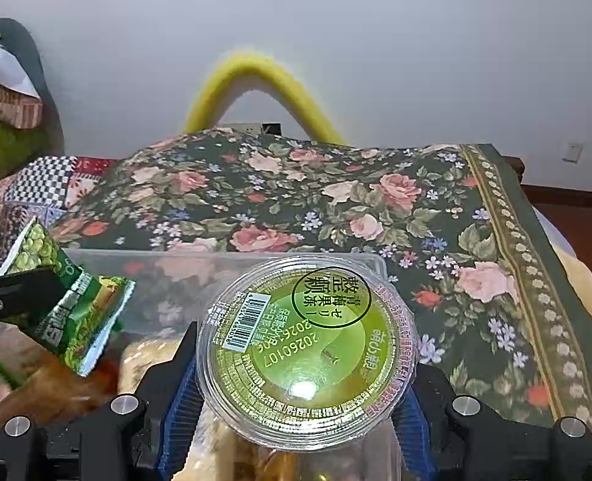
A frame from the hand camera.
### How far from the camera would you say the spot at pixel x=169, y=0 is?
105.7 cm.

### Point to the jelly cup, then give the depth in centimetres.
x=303, y=350, 9.3 cm

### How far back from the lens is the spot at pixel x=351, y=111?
127.6 cm.

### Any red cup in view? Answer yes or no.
No.

